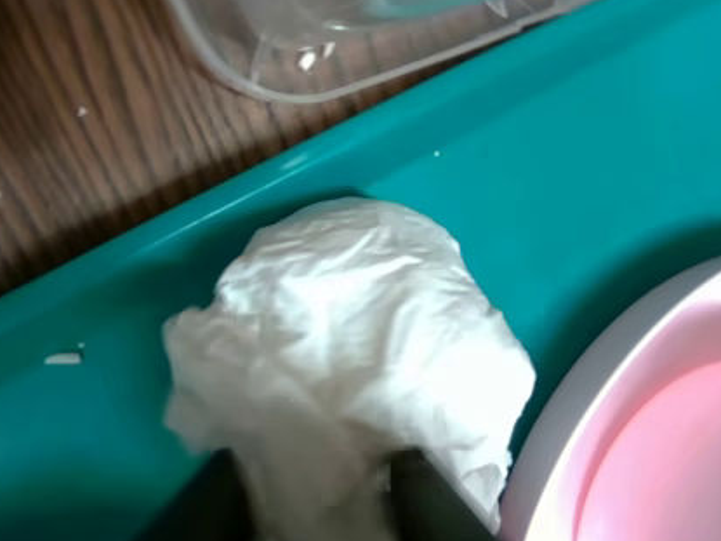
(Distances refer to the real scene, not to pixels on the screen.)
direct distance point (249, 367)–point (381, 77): 0.067 m
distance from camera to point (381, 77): 0.119 m
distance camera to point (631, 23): 0.145 m
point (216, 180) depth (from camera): 0.115 m
